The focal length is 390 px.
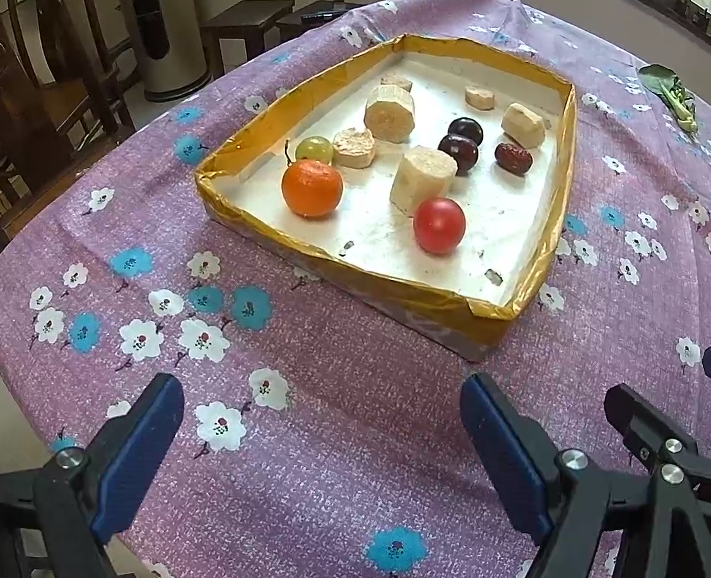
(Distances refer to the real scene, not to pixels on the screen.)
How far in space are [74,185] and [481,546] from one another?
34.2cm

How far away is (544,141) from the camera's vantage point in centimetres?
29.7

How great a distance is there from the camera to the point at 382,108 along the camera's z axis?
25.9 centimetres

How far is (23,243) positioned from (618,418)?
36.9 cm

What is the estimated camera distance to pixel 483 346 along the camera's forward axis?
17.1cm

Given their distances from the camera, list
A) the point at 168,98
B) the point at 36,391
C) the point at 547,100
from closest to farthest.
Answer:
the point at 36,391 → the point at 547,100 → the point at 168,98

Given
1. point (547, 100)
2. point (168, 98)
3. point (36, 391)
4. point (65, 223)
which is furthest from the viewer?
point (168, 98)

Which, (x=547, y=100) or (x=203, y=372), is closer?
(x=203, y=372)

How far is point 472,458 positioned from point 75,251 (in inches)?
10.14

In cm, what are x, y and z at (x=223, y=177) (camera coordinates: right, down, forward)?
(-8.1, -6.8, 22.1)

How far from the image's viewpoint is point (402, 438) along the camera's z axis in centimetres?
16.5

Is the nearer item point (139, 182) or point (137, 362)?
point (137, 362)

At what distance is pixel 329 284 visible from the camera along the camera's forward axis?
20.8 centimetres

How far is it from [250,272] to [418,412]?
0.117 metres

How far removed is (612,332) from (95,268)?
31.7 centimetres

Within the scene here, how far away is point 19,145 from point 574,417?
922 mm

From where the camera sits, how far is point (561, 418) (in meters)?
0.172

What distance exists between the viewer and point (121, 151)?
0.841 feet

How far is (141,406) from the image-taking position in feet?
0.284

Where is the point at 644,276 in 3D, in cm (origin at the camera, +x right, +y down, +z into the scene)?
(21.2, -0.6, 22.5)

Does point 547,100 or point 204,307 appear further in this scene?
point 547,100

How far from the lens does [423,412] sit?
0.173m

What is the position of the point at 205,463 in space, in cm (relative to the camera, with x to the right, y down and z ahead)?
(-6.3, 7.7, 14.7)
